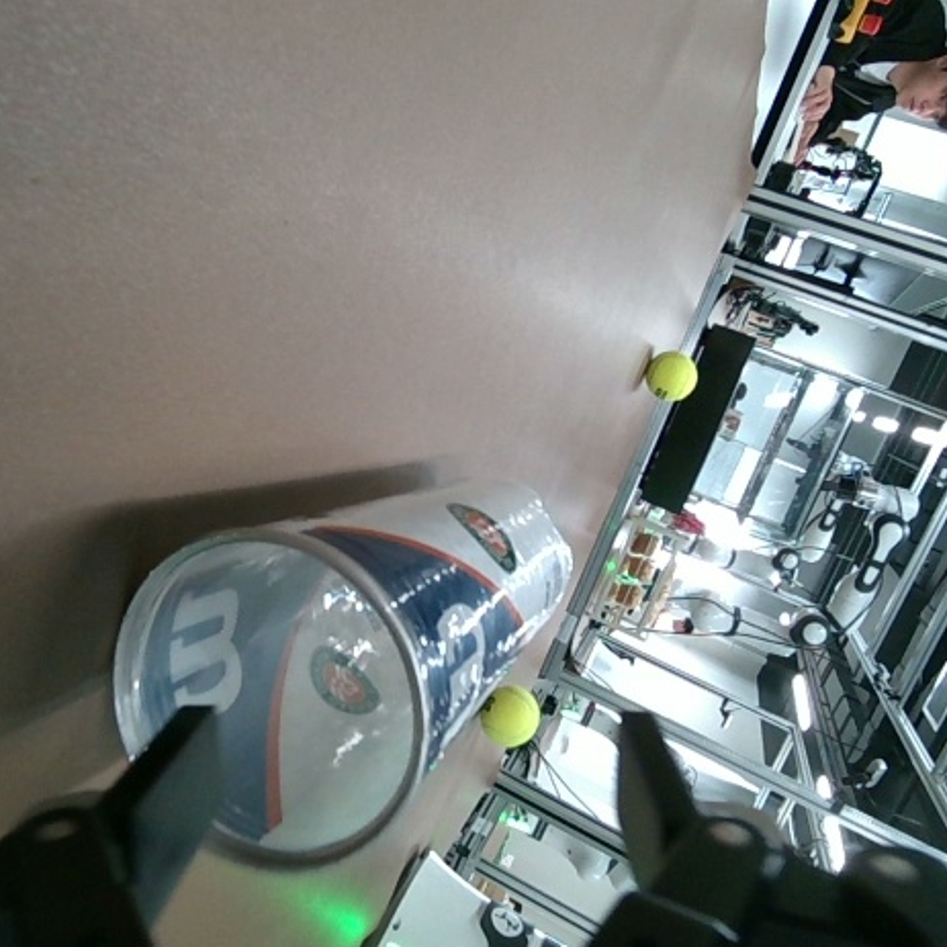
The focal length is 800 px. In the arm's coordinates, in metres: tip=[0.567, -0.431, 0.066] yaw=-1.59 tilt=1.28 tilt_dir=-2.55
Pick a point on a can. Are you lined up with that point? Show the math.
Can: at (346, 639)
Spot straight below the gripper: (184, 638)
Offset right in the image ≈ 0.020 m
Offset up in the image ≈ -0.017 m
Image right, in the arm's axes = (cos(yaw), sin(yaw)) = (cos(-1.59), sin(-1.59)) = (-0.019, -1.000)
Image up, in the arm's axes = (-sin(yaw), cos(yaw)) = (1.000, -0.019)
Move = offset right × image right + offset up × image up = 0.020 × (-0.019, -1.000) + (-0.017) × (1.000, -0.019) = (-0.017, -0.020) m
Target = tip + move = (0.567, -0.431) + (-0.017, -0.020) = (0.550, -0.451) m
Length of the move = √((-0.017)² + (-0.020)²) = 0.026 m
Lined up (within 0.02 m)? 0.026 ≥ 0.02, so no
